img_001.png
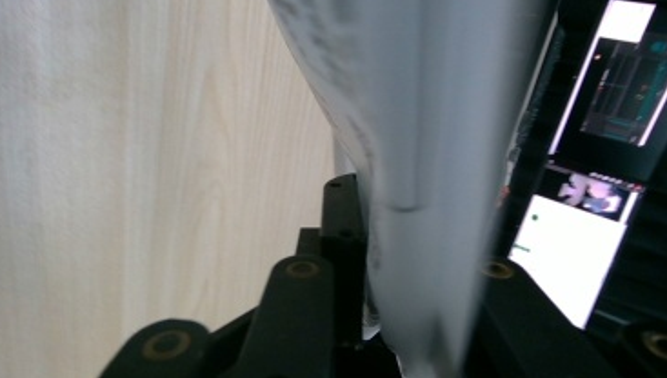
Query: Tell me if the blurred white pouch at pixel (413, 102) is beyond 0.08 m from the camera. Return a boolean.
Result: false
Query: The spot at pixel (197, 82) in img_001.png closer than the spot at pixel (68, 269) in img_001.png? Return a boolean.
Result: false
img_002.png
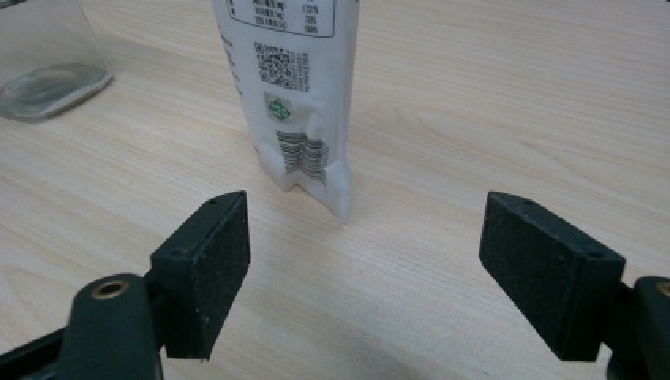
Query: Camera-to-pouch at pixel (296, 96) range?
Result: 0.125 m
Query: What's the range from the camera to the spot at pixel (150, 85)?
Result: 0.249 m
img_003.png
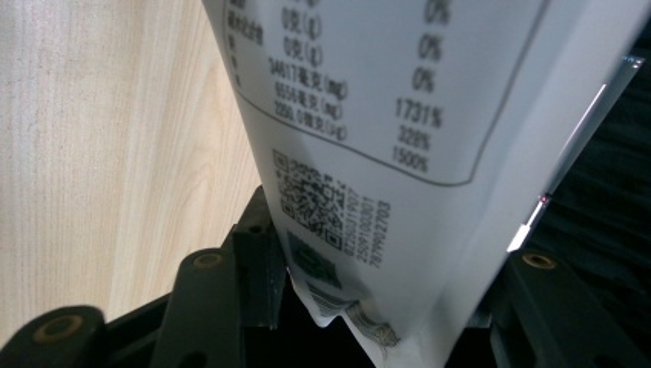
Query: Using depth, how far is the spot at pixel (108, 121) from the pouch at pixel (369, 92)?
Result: 0.174 m
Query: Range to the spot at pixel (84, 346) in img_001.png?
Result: 0.226 m
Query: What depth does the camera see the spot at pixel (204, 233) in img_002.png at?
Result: 0.073 m
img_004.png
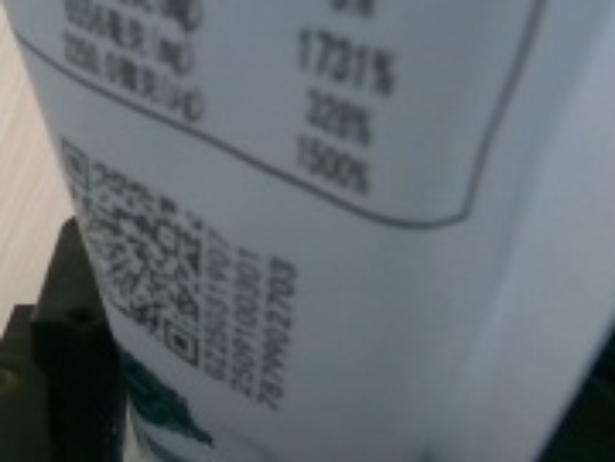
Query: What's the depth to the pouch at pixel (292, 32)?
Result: 0.050 m
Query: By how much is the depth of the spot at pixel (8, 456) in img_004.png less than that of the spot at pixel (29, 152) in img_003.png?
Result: 0.090 m
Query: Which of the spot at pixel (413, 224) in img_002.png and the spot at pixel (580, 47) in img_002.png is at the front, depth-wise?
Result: the spot at pixel (413, 224) in img_002.png
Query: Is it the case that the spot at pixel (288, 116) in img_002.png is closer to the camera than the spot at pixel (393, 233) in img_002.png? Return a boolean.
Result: true
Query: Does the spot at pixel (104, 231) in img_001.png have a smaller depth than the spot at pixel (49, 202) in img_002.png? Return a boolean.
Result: false
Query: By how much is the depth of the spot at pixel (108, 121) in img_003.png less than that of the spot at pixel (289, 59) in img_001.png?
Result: 0.127 m
